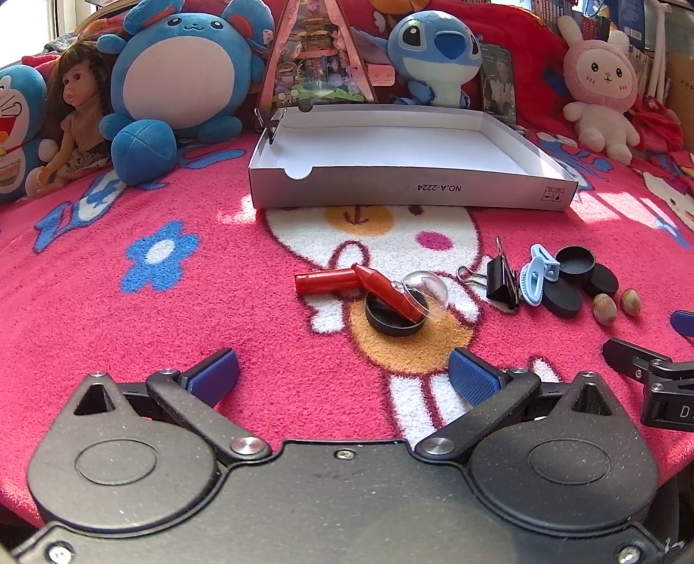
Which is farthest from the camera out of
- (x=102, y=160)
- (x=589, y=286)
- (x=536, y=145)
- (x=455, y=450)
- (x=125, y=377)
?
(x=536, y=145)

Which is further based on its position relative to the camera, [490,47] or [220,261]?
[490,47]

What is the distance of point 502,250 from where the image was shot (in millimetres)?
219

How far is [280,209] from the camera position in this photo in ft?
0.828

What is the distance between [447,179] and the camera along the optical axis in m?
0.240

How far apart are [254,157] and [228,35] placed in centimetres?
24.6

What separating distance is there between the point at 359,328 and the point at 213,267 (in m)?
0.107

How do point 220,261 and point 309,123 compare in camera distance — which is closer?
point 220,261

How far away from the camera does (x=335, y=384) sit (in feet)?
0.467

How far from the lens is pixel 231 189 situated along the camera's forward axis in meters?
0.278

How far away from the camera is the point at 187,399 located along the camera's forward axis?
75 millimetres

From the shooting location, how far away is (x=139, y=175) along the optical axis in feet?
0.934

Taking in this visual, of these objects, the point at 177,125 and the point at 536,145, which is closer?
the point at 177,125

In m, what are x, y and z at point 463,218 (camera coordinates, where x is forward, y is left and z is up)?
(0.249, -0.097, 0.044)

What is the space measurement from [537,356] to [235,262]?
0.640 ft

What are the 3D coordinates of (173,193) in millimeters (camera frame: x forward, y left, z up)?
(278, 167, 77)

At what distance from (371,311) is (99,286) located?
0.192 m

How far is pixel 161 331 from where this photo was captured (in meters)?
0.161

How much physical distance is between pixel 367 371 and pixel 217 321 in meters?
0.086

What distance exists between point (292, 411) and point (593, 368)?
0.558ft

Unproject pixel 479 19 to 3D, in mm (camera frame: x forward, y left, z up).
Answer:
(420, -250, 467)

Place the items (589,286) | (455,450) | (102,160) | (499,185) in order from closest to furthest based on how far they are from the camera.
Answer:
(455,450), (589,286), (499,185), (102,160)

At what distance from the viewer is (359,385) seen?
142mm
